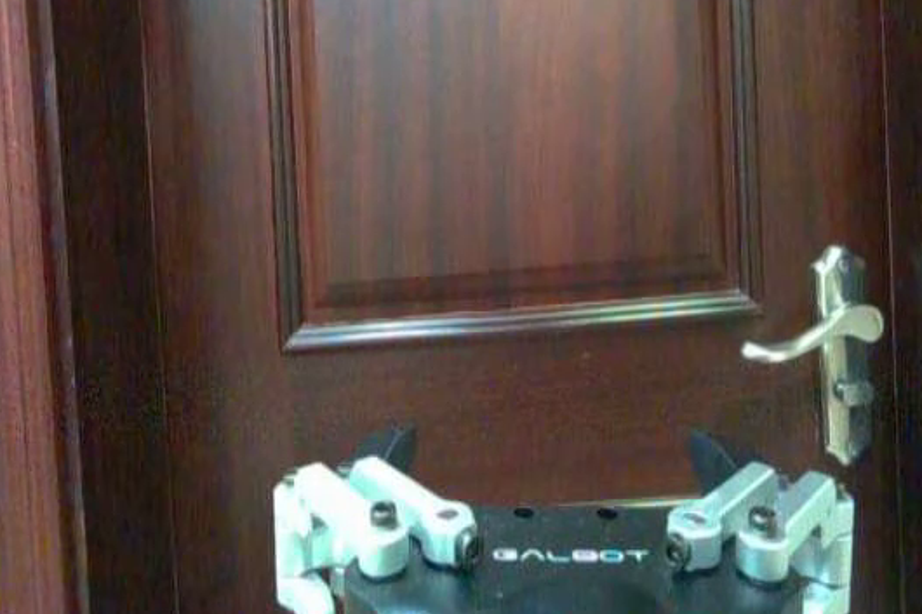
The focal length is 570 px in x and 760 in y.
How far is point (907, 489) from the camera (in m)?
0.48
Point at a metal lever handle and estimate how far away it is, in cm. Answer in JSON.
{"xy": [855, 319], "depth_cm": 45.7}
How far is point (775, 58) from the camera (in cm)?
50.8
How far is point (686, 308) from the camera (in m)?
0.51
